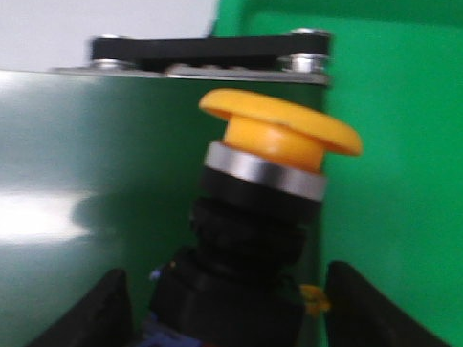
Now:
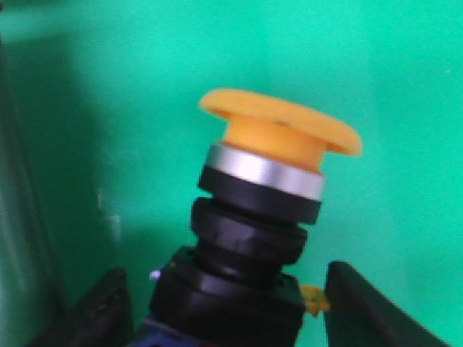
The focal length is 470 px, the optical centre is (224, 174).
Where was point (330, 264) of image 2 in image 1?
on the gripper
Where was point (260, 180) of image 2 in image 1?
moved
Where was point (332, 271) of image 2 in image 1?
on the gripper
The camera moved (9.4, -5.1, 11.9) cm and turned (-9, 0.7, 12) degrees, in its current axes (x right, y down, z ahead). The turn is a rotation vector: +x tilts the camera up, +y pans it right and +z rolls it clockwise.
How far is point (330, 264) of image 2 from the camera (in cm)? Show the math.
Same point in image 1: it moves with the camera, so can't triangulate
Estimated depth ~ 11.5 cm
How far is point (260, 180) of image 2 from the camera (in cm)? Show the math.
Same point in image 1: it moved, so can't triangulate
Estimated depth ~ 9.6 cm
